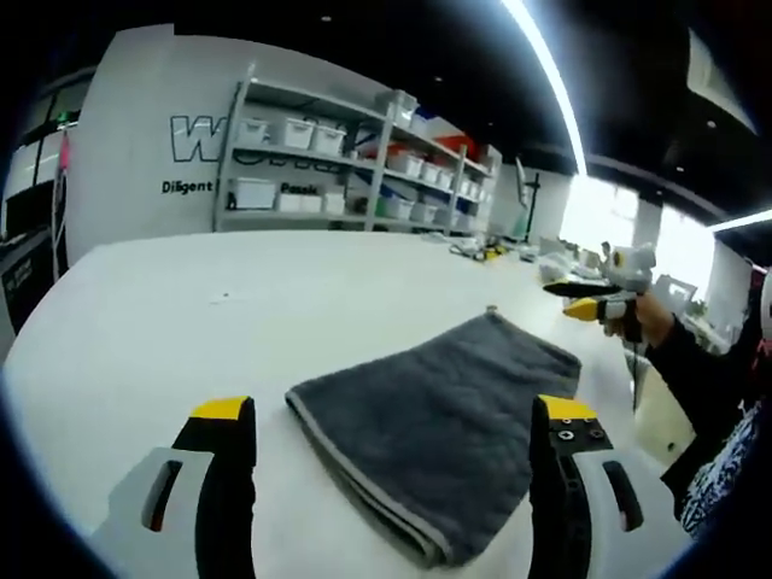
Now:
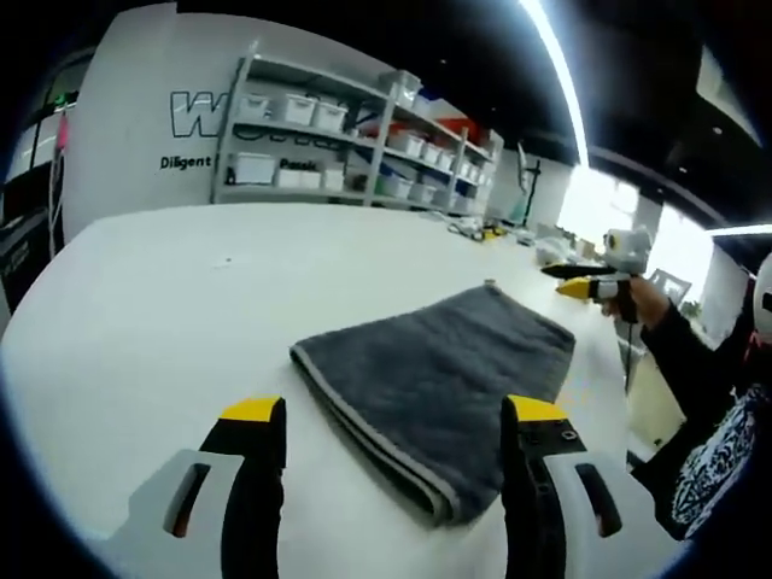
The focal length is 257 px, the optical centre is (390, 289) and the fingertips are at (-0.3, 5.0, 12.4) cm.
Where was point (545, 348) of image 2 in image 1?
[550, 376]
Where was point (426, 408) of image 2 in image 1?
[422, 454]
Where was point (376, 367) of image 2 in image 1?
[372, 412]
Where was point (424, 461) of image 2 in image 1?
[418, 510]
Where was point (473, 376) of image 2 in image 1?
[472, 417]
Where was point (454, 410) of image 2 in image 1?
[451, 455]
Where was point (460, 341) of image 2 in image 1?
[460, 379]
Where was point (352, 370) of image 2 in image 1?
[347, 417]
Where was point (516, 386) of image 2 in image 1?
[517, 424]
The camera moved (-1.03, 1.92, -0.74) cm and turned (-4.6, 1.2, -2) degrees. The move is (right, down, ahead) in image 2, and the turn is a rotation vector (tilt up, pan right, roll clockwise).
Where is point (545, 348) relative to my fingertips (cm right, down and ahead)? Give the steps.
Same point in image 1: (550, 376)
Lens distortion: too large to triangulate
Depth by eye ≈ 27.2 cm
Right of the camera ≈ 19.4 cm
Down from the camera ≈ 7.4 cm
Offset = (right, down, depth) - fingertips = (19.4, 7.4, 27.2) - (-0.3, 5.0, 12.4) = (19.7, 2.4, 14.8) cm
Is that point where the fingertips would close? no
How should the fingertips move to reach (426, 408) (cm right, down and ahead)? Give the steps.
Same point in image 1: (422, 454)
Lens distortion: too large to triangulate
Depth by eye ≈ 16.8 cm
Right of the camera ≈ 2.5 cm
Down from the camera ≈ 8.5 cm
Offset = (right, down, depth) - fingertips = (2.5, 8.5, 16.8) - (-0.3, 5.0, 12.4) = (2.8, 3.5, 4.4) cm
Is that point where the fingertips would close? no
